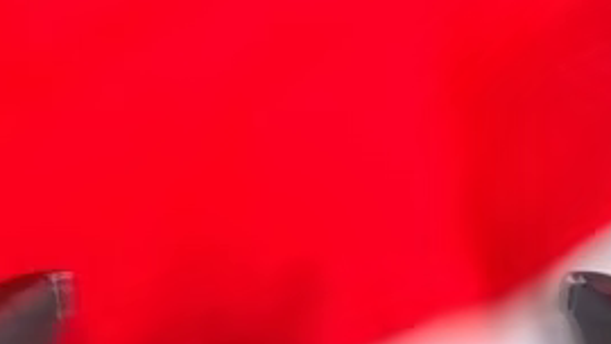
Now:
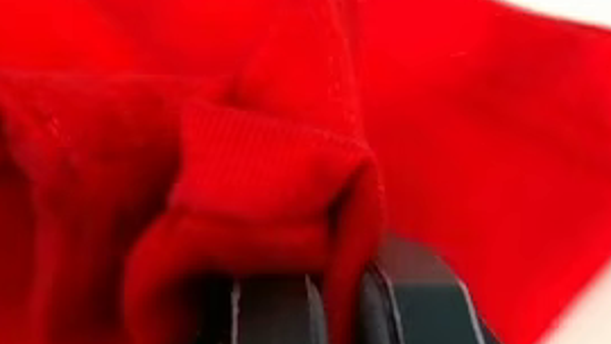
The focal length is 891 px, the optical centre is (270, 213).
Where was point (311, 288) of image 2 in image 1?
moved
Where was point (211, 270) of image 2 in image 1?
moved
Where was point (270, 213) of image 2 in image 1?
moved
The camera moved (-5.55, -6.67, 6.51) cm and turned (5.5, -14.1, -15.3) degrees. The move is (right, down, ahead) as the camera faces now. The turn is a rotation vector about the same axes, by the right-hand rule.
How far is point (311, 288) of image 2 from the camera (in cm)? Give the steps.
Match in image 1: it moved, so can't triangulate
Estimated depth ≈ 7.2 cm
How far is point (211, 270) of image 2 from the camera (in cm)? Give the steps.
Match in image 1: it moved, so can't triangulate
Estimated depth ≈ 7.3 cm
